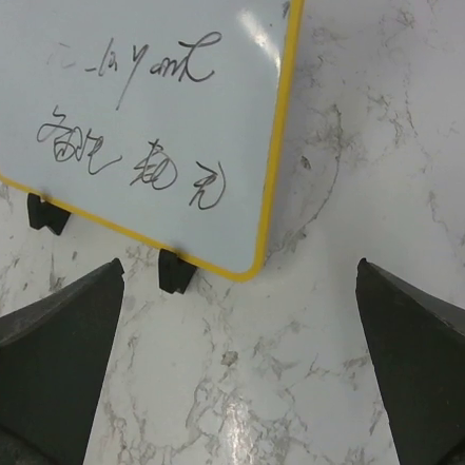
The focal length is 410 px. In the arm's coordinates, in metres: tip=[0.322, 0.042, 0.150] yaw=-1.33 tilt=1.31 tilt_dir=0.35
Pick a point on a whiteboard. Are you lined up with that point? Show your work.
Whiteboard: pixel (136, 77)
Where the gripper would land if it went straight down: (317, 329)
Offset right in the picture ≈ -0.089 m
Offset up in the picture ≈ 0.155 m
Picture right, in the arm's axes = (cos(yaw), sin(yaw)) = (cos(-1.33), sin(-1.33)) = (0.238, -0.971)
Picture up, in the arm's axes = (-sin(yaw), cos(yaw)) = (0.971, 0.238)
Move = offset right * picture right + offset up * picture up = -0.089 * (0.238, -0.971) + 0.155 * (0.971, 0.238) = (0.129, 0.123) m
New position = tip + move = (0.322, 0.042) + (0.129, 0.123) = (0.451, 0.165) m
Distance to move = sqrt(0.129^2 + 0.123^2) = 0.178 m
Lined up (within 0.02 m)? 0.178 >= 0.02, so no
